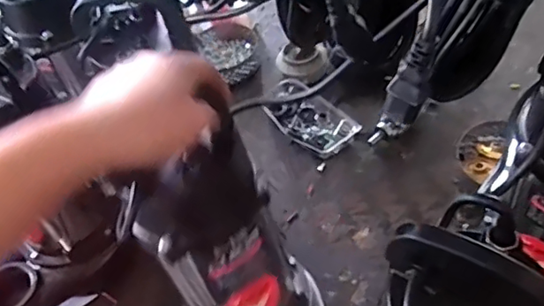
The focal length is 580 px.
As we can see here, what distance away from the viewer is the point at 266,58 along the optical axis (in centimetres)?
105.3

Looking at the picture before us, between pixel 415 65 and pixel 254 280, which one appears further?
pixel 254 280

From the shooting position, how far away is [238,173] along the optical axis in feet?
1.592

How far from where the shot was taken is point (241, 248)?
52.3cm

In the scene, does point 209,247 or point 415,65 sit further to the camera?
point 209,247

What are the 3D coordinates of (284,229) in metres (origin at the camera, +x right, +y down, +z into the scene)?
(0.019, 0.111, 0.838)

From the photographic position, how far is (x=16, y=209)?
368 mm

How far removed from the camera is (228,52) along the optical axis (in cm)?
108.5

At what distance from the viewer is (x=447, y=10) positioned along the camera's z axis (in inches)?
18.01

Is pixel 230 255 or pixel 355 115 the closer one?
pixel 230 255

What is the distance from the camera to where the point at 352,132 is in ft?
2.935

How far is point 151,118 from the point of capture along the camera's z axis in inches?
15.98

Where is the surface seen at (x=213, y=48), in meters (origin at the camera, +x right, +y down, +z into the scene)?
(-0.111, -0.199, 1.094)

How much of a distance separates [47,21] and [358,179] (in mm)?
488

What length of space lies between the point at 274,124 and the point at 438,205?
0.288 m

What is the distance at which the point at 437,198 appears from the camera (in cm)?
85.9

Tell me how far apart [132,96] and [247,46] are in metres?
0.704

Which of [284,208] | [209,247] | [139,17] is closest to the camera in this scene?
[209,247]

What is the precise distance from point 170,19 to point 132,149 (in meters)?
0.238

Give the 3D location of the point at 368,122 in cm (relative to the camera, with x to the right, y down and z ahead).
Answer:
(15.6, -4.9, 93.0)

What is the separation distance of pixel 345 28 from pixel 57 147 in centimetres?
21.8

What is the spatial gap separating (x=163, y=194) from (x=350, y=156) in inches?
19.04

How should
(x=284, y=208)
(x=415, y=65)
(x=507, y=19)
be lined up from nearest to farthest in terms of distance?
(x=415, y=65) → (x=507, y=19) → (x=284, y=208)
